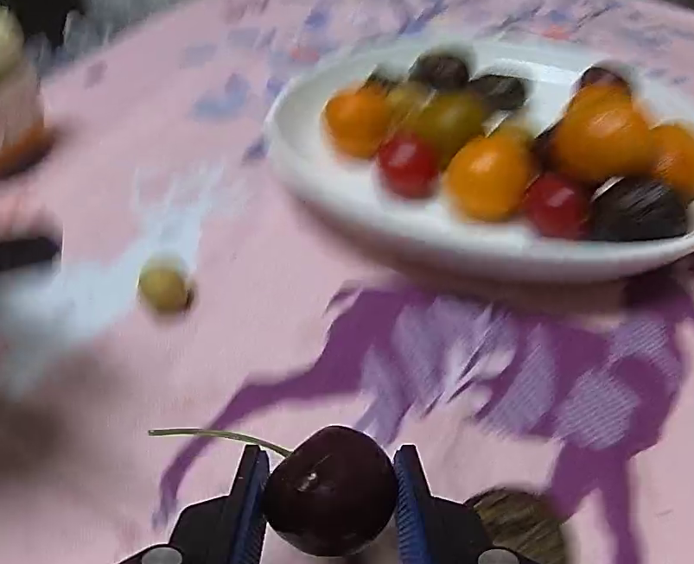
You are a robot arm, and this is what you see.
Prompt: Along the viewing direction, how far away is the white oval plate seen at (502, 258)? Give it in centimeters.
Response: Approx. 18.1 cm

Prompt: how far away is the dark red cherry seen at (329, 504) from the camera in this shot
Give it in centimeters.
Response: Approx. 10.3 cm

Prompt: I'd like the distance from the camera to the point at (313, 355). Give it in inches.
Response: Approx. 7.6 in

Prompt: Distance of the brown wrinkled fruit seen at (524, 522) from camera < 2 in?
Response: No

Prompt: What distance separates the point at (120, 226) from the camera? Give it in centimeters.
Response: Approx. 27.3 cm

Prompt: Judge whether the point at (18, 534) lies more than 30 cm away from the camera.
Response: No

